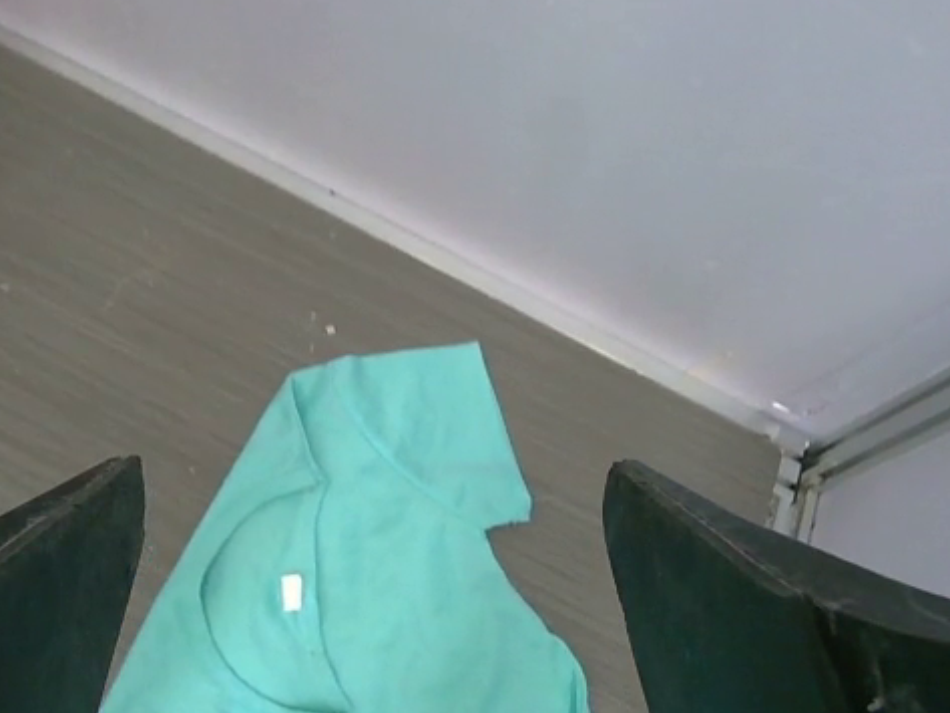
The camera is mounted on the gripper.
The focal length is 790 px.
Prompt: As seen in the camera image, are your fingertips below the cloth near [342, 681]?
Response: No.

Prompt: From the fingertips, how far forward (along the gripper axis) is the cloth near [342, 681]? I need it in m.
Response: I'd say 0.103 m.

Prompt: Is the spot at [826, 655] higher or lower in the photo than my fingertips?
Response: In the photo, the spot at [826, 655] appears lower than the fingertips.

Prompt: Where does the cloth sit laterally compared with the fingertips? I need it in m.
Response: That's 0.025 m to the left.

